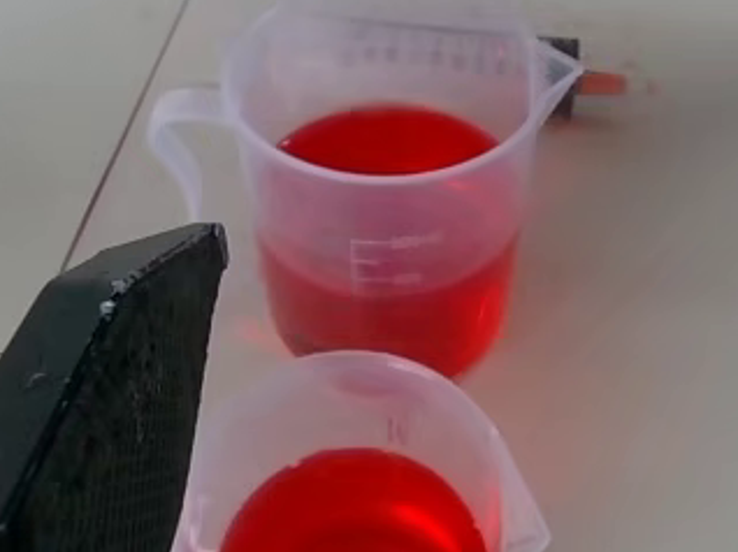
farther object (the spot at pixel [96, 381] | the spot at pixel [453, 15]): spot at pixel [453, 15]
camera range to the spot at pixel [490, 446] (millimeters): 217
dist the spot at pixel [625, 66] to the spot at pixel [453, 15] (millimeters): 146
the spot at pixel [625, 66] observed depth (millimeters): 405
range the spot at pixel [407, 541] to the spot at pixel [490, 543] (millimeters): 33
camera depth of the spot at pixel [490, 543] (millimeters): 228
